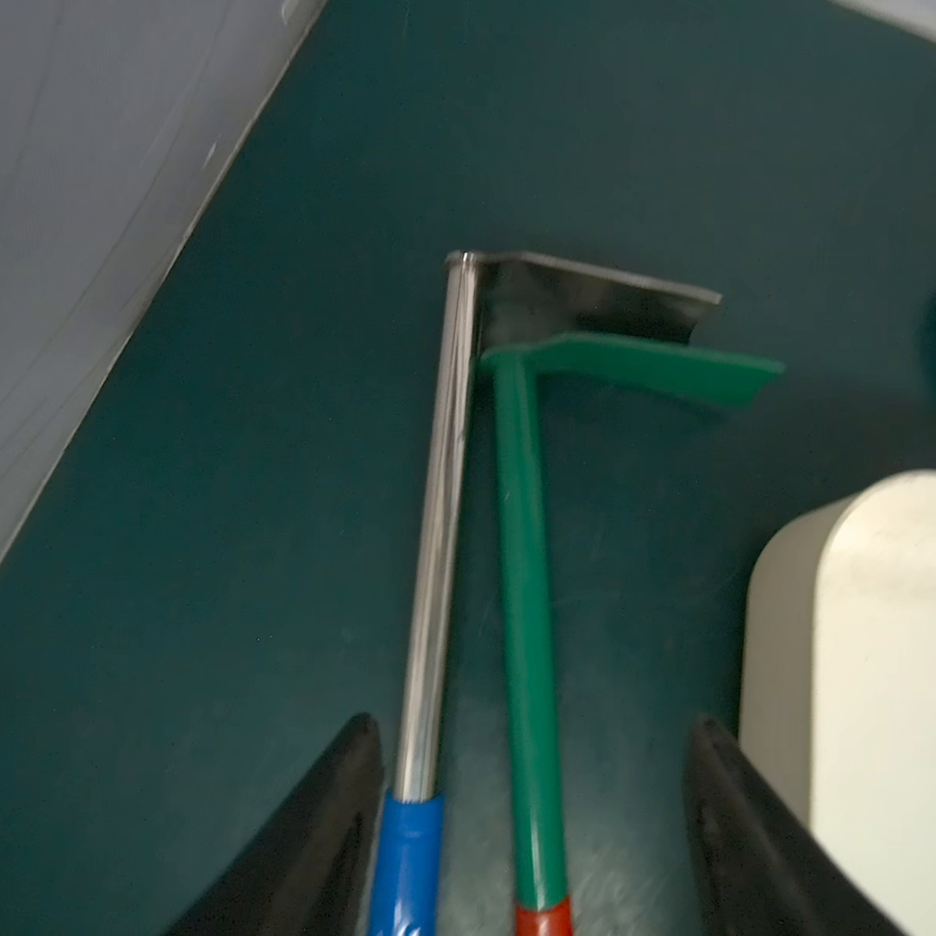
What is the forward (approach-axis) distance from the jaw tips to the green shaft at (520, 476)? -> Roughly 6.3 in
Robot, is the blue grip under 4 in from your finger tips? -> Nope
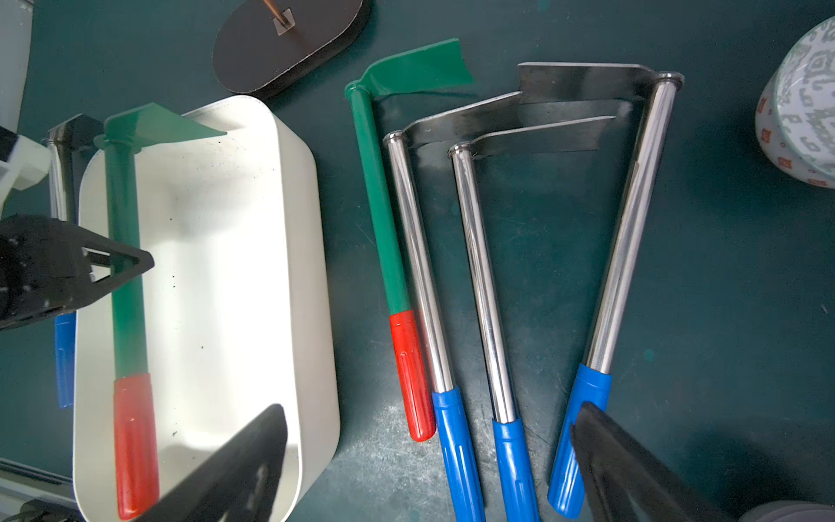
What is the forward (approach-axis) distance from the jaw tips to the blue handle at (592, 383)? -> Roughly 4.2 in
